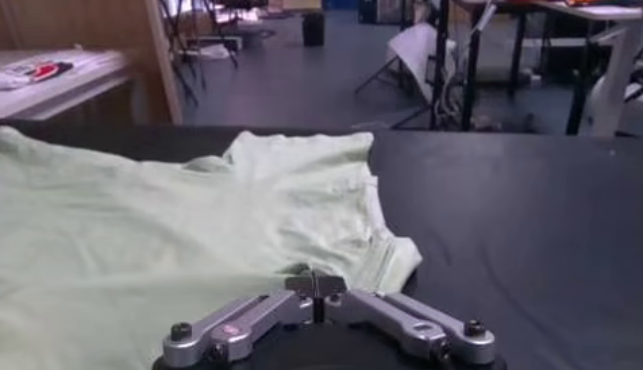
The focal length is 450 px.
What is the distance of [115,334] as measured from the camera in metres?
0.276

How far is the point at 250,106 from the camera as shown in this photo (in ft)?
10.632

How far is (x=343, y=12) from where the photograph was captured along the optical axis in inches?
268.25

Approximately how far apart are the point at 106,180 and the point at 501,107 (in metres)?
2.857

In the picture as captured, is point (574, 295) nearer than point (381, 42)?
Yes

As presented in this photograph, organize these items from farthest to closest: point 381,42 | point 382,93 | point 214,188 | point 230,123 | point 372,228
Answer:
point 381,42
point 382,93
point 230,123
point 214,188
point 372,228

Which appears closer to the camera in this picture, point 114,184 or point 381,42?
point 114,184

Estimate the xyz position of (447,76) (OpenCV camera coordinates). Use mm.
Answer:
(649, -564, 2338)

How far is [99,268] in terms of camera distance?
33.4cm

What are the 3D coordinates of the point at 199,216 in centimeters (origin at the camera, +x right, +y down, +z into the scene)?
(-11.1, 2.8, 39.5)

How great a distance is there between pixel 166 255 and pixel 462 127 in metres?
2.040

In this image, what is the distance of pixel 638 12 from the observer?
1225mm

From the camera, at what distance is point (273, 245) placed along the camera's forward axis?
1.172 feet

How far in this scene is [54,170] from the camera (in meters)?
0.483

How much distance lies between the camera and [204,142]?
55.3 cm

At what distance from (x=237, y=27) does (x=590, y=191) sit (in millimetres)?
6004

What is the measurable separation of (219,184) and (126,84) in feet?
2.905

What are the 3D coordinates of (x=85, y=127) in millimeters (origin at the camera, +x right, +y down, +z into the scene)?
(-343, -83, 621)

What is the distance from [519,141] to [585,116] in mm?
2603

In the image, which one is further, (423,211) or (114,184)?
(114,184)

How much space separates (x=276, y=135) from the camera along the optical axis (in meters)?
0.563

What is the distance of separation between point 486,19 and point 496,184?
5.562ft

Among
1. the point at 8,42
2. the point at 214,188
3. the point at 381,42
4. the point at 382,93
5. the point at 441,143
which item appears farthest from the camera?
the point at 381,42
